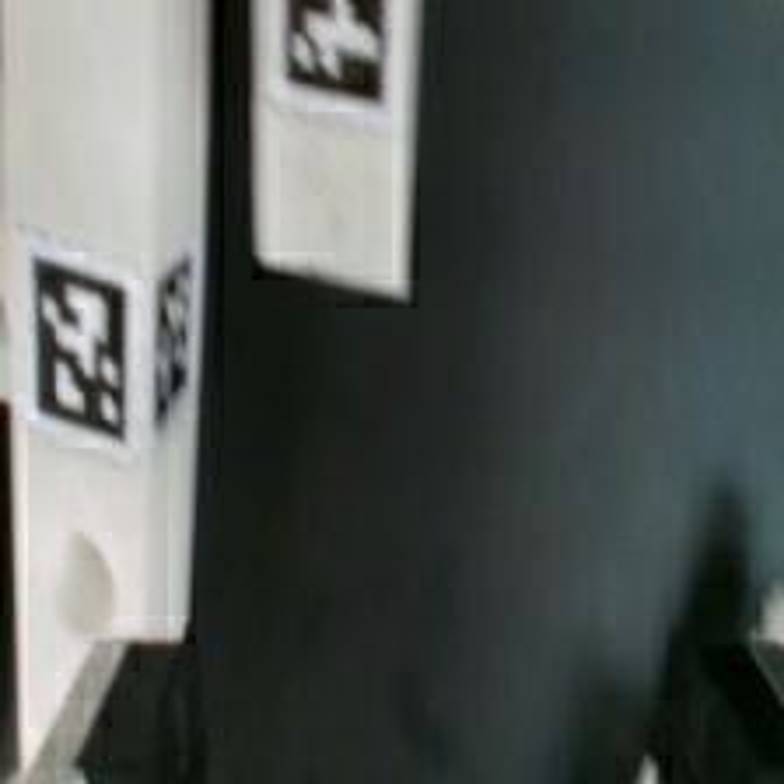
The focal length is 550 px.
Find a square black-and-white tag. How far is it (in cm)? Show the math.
Pixel: (337, 47)
Endpoints: (288, 52), (383, 52)
Apparent size = 383 − 288 = 95 px
True size ≈ 1.8 cm
Depth = focal length × true size ÷ apparent size = 550 × 1.8 ÷ 95 = 10.4 cm
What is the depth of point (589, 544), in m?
0.158
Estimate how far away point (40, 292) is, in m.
0.115
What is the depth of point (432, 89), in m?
0.136
